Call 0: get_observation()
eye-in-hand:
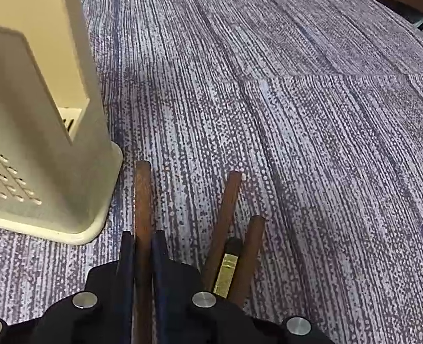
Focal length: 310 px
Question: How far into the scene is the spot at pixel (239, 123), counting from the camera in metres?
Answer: roughly 0.181 metres

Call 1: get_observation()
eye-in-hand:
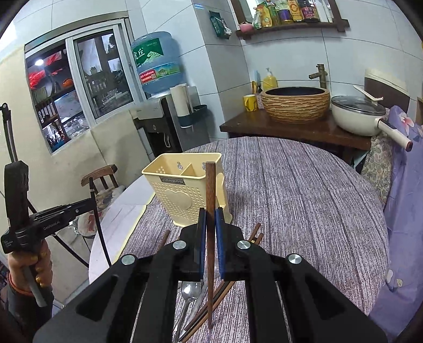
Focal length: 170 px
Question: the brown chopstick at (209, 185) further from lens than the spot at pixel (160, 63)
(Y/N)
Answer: N

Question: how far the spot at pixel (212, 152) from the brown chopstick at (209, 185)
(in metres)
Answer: roughly 0.543 metres

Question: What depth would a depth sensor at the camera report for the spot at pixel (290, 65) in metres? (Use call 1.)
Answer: roughly 0.825 metres

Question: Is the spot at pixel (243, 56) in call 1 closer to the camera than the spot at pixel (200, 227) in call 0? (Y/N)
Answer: N

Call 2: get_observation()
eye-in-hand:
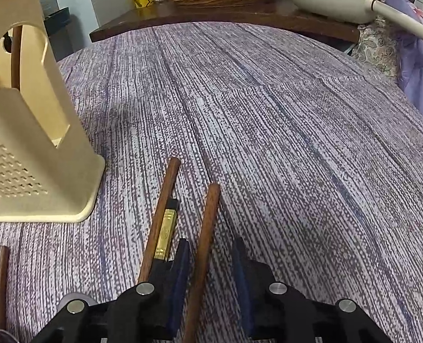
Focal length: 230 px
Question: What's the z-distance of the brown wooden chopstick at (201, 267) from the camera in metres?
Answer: roughly 0.120 metres

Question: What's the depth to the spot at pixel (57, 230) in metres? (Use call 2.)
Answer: roughly 0.142 metres

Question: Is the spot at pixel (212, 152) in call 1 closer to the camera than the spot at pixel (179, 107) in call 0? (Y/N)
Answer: N

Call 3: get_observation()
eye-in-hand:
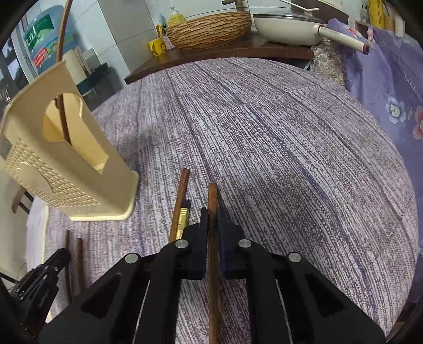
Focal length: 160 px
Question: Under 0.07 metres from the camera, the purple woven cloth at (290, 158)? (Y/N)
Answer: N

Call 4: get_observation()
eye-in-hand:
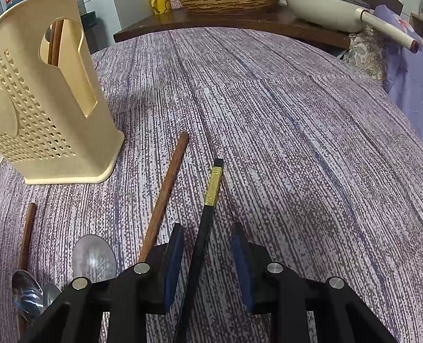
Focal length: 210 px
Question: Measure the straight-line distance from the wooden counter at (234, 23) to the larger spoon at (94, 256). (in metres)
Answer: roughly 0.622 metres

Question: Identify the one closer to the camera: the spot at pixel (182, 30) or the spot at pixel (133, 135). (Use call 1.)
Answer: the spot at pixel (182, 30)

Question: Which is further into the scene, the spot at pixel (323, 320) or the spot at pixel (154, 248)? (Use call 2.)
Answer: the spot at pixel (154, 248)

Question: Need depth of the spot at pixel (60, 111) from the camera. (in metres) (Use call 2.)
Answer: roughly 0.120 metres

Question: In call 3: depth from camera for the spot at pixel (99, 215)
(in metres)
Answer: roughly 0.150 metres

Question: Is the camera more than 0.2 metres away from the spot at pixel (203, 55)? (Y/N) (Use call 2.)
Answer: Y

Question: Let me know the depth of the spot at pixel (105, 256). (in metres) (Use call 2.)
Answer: roughly 0.127 metres

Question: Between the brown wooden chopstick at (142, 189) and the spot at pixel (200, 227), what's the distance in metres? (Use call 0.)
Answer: roughly 0.032 metres

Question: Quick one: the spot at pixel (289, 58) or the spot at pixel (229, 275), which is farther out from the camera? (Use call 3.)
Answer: the spot at pixel (289, 58)

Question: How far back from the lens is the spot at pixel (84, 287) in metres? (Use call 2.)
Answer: roughly 0.114 metres

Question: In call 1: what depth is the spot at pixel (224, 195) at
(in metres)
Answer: roughly 0.309 metres

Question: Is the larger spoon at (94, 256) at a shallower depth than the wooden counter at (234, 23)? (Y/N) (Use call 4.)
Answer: Y

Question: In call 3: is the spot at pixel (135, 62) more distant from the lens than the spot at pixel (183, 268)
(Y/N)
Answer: Y

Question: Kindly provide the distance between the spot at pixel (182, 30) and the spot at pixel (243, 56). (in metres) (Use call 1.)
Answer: roughly 0.480 metres

